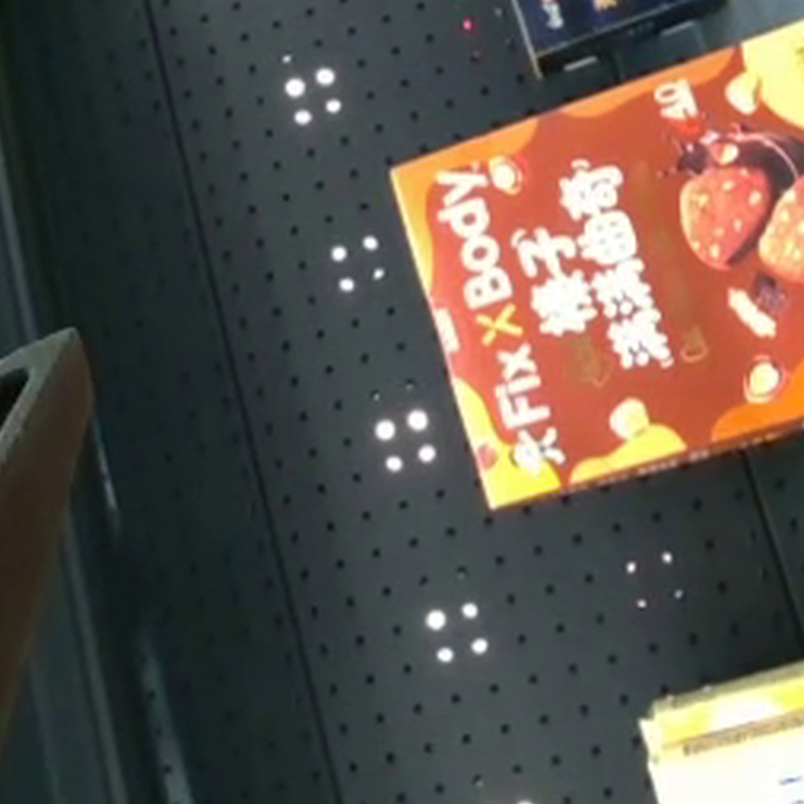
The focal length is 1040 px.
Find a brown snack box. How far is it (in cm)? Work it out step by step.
Location: (675, 278)
Opposite edges: (604, 95), (729, 445)
Apparent size = sqrt((729 - 604)^2 + (445 - 95)^2) = 372 px
Physical size ≈ 13.6 cm
Depth = focal length * physical size / apparent size = 1040 * 13.6 / 372 = 38.0 cm
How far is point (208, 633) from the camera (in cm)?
63.0
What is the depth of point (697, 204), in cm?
37.1
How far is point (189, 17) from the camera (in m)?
0.669
